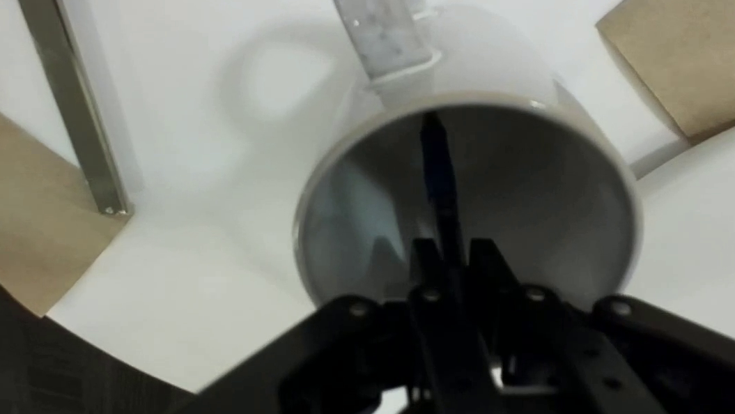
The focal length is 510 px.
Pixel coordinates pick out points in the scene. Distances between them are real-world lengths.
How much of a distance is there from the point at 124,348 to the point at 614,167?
336 millimetres

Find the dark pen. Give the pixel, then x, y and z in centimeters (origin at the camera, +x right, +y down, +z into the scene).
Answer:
[440,166], at (2.7, -1.5, 18.8)

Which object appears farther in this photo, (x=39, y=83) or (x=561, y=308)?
(x=39, y=83)

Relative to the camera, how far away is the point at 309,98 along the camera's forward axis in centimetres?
24.3

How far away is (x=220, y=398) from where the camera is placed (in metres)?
0.090

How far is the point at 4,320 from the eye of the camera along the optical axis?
1.424m

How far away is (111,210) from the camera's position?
27.2 cm

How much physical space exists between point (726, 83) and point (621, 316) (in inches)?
6.47

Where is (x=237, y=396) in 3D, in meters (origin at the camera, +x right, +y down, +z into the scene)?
(-0.023, 0.034, 0.091)

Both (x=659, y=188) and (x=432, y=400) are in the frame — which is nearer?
(x=432, y=400)

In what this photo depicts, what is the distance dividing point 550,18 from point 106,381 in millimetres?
1706

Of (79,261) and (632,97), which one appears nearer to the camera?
(632,97)

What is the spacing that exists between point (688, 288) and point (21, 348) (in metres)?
1.742

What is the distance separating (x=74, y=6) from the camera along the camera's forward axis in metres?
0.227

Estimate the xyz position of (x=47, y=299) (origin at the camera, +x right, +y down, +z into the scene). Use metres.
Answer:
(-0.202, 0.058, 0.318)

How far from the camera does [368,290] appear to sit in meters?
0.166

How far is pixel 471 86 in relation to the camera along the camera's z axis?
0.115 m

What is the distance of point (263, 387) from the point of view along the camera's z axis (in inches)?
3.66
